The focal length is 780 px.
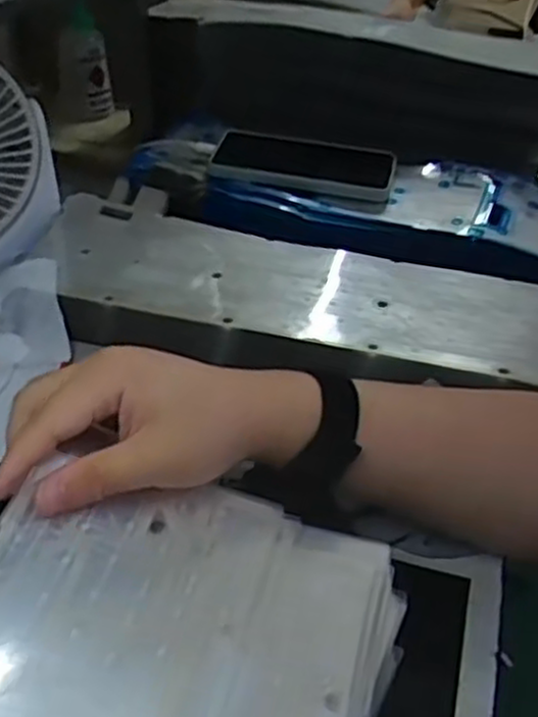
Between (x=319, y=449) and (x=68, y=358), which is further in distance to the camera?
(x=68, y=358)

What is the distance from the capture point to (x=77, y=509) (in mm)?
369

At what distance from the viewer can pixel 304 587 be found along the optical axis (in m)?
0.36

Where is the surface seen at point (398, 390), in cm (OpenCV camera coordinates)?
(7.3, 1.8, 43.8)

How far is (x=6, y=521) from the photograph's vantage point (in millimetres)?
357

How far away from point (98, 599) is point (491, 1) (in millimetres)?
1354

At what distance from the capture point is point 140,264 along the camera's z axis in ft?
2.00

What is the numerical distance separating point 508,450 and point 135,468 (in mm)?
205

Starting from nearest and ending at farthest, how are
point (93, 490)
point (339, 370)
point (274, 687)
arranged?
point (274, 687) → point (93, 490) → point (339, 370)

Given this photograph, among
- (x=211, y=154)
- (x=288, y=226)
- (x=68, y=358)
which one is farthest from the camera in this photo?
(x=211, y=154)

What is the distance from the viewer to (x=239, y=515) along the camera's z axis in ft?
1.28

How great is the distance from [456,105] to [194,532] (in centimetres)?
56.0

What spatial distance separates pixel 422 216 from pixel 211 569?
421 mm

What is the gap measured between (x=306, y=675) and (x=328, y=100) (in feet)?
2.00

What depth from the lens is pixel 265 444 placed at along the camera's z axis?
0.39 meters

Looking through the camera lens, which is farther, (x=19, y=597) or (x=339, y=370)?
(x=339, y=370)

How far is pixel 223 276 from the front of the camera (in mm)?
595

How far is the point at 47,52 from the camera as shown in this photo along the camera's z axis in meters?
0.98

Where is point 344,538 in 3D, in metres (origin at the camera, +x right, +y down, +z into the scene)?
(0.038, 0.091, 0.395)

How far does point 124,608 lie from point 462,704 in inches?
6.93

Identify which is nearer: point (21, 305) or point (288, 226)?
point (21, 305)

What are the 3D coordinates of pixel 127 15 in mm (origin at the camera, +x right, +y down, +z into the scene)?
(-144, -348, 795)

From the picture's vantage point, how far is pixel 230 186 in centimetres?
71.2
